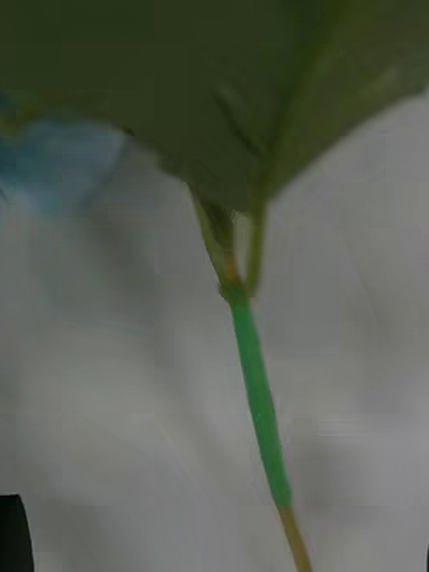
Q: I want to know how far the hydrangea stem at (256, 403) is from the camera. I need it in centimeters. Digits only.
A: 13.0
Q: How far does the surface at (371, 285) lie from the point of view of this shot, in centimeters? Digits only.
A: 12.2
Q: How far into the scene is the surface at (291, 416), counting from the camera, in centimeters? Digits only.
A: 12.8
